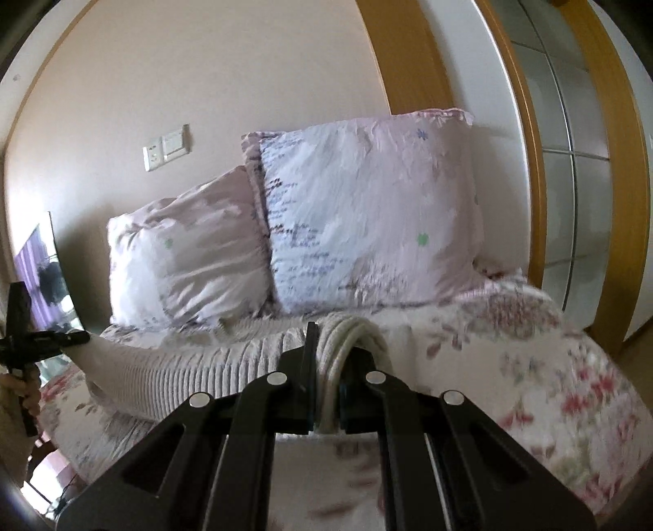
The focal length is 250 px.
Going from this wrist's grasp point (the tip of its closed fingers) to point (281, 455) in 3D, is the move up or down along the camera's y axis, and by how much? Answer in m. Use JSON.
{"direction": "down", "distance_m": 0.175}

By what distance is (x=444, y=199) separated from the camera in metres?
0.417

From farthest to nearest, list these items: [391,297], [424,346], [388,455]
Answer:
[391,297] > [424,346] > [388,455]

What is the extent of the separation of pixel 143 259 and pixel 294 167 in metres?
0.409

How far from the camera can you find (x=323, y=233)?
0.464 metres

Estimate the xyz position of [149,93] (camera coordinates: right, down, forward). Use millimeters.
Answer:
(-548, -533, 489)

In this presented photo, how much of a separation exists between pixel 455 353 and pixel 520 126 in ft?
1.997

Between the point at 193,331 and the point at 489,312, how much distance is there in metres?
0.625

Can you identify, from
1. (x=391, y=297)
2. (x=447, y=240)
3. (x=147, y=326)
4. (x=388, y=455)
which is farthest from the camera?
(x=147, y=326)

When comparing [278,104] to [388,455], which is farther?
[278,104]

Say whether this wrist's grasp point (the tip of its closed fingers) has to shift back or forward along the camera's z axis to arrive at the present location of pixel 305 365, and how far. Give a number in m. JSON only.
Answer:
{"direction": "back", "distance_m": 0.040}

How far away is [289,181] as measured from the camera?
18.69 inches

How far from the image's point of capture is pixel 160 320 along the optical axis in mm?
511

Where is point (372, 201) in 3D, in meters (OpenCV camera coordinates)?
(0.082, -0.114, 0.434)

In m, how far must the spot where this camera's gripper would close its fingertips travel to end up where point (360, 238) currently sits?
0.335

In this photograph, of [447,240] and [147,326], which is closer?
[447,240]

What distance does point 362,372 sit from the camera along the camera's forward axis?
8.5cm

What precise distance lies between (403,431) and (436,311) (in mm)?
431

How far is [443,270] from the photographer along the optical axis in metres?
0.437

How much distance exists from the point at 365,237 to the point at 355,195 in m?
0.078

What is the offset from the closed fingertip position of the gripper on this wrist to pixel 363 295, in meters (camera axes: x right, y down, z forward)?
(0.072, 0.021, 0.353)

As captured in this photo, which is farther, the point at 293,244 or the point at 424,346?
the point at 293,244

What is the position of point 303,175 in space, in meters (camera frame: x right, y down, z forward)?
(-0.043, -0.173, 0.462)

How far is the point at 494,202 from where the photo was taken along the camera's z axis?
0.512 m

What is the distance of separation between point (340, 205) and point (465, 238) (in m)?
0.256

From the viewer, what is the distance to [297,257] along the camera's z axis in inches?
19.19

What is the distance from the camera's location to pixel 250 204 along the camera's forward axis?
0.511 meters
